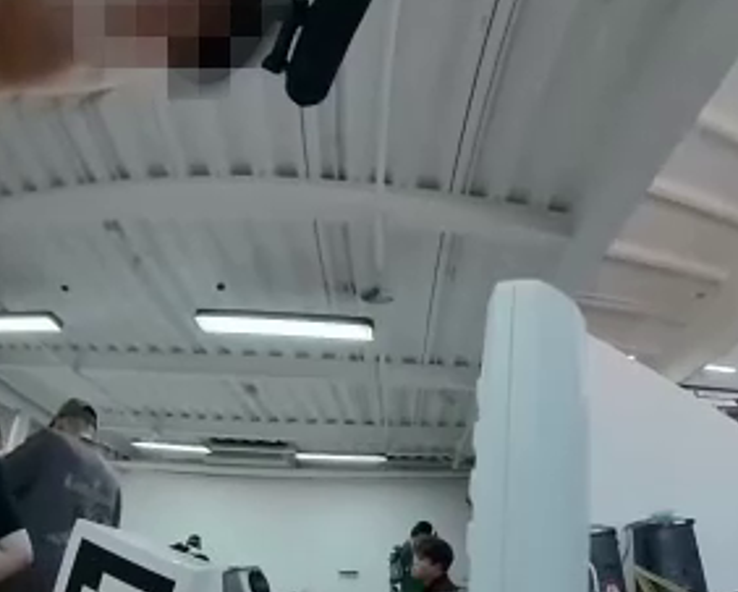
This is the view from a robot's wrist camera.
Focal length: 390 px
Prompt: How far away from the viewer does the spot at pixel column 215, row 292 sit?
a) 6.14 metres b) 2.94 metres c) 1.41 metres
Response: b

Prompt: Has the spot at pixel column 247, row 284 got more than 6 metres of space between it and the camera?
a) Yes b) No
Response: b

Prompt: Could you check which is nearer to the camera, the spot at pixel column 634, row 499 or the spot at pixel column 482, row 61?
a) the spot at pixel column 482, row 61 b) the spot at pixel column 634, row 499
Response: a

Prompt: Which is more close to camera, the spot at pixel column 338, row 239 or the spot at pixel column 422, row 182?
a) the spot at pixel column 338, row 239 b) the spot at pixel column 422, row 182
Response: b

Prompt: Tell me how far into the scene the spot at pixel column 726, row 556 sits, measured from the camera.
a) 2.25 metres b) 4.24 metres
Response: a

